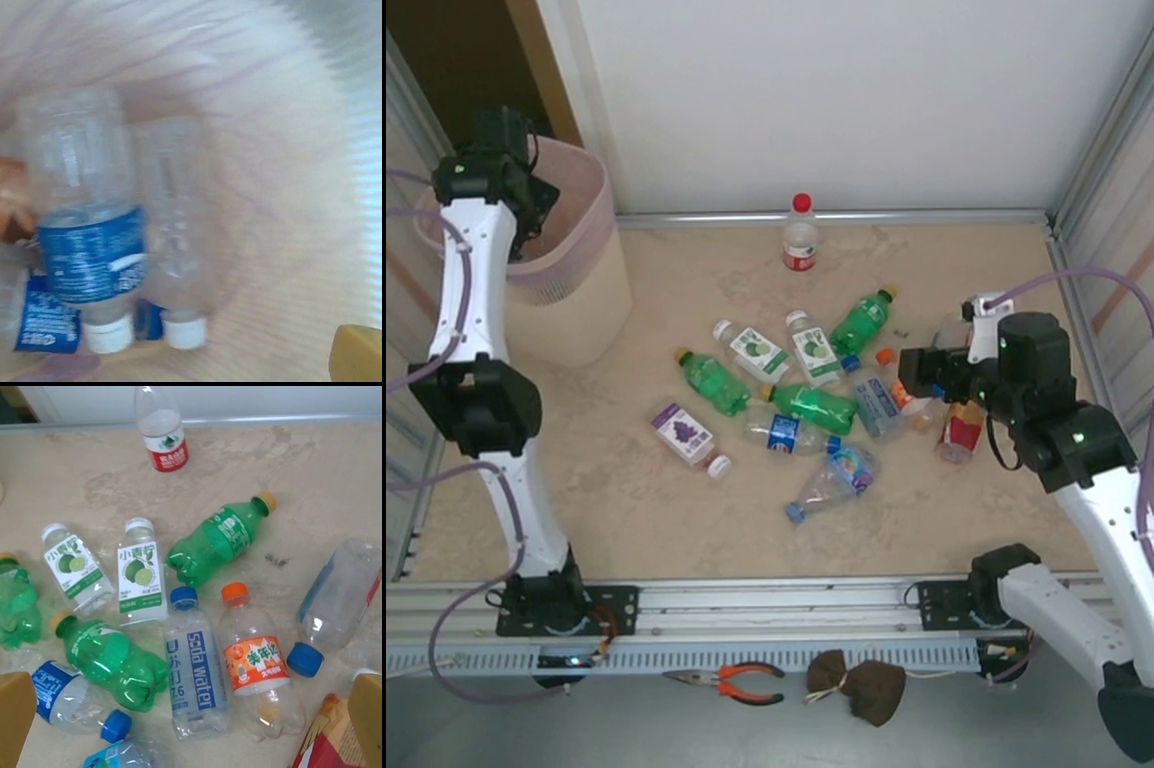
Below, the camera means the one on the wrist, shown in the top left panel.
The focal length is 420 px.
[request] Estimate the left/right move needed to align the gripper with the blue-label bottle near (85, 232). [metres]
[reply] 0.037m to the left to line up with the blue-label bottle near (85, 232).
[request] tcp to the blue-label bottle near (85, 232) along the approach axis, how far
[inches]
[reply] It's 5.1in.
